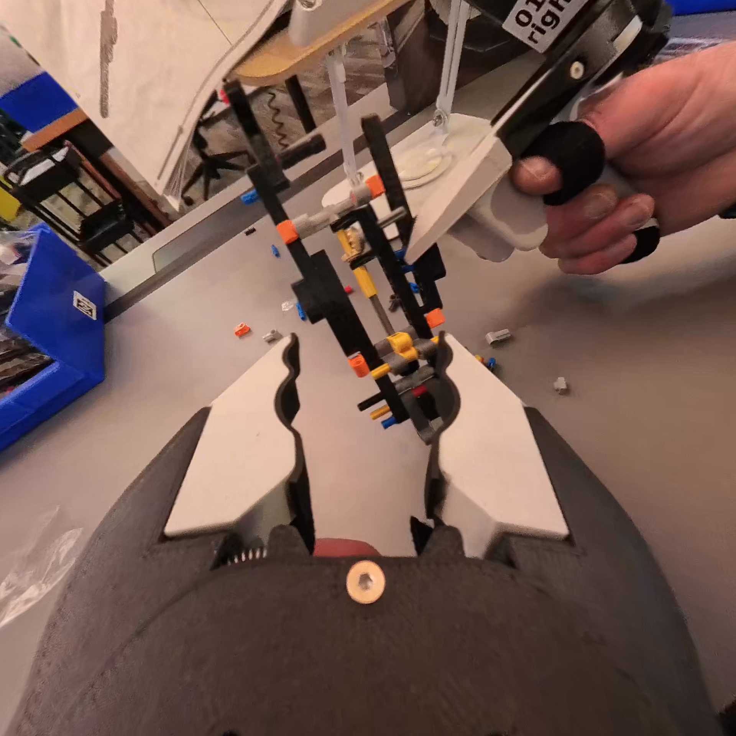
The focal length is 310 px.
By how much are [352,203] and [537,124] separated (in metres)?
0.089

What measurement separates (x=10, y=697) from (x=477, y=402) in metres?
0.367

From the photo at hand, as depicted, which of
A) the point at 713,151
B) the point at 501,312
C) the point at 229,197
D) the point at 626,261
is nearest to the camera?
the point at 713,151

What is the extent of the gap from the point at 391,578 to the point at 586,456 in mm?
177

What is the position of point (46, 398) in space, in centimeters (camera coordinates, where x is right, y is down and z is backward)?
(-34.5, 3.2, -33.2)

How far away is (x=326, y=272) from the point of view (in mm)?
157

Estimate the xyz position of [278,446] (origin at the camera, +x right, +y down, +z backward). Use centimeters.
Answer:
(-2.3, 2.0, -7.8)

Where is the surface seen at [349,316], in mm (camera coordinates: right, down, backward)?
(-9, -27, -160)

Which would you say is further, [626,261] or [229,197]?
[229,197]

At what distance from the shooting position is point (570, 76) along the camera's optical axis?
0.421ft

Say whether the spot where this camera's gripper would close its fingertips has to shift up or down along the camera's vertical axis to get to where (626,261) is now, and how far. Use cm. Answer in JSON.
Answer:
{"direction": "up", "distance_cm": 5.1}

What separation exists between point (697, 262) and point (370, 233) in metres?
0.237

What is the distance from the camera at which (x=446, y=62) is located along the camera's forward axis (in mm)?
340

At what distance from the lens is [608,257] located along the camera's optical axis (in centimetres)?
18.5

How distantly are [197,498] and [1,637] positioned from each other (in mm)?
346

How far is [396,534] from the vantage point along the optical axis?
0.616 ft

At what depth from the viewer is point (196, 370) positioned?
327 millimetres

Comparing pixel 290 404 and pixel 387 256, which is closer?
pixel 290 404

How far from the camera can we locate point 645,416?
0.585 ft

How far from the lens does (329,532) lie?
0.658ft

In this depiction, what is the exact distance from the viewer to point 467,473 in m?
0.071

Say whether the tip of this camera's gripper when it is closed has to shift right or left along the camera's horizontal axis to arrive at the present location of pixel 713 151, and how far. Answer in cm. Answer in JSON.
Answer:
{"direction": "right", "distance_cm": 16.8}

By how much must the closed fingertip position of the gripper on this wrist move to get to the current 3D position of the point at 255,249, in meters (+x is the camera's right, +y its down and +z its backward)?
(-0.153, -0.145, -0.267)

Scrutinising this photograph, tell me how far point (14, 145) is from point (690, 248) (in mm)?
5205

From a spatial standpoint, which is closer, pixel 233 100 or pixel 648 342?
pixel 233 100

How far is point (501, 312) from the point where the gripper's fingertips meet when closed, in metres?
0.144

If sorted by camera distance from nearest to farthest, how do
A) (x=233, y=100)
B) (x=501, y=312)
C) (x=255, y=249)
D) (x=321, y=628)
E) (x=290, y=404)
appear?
(x=321, y=628), (x=290, y=404), (x=233, y=100), (x=501, y=312), (x=255, y=249)
